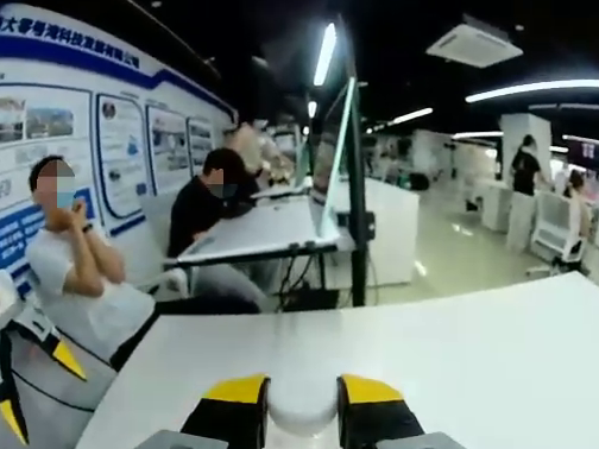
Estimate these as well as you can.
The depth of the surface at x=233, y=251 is 38.4 cm.
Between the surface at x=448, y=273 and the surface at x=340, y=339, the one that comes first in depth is the surface at x=340, y=339.
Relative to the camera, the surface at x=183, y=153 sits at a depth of 302.7 cm.
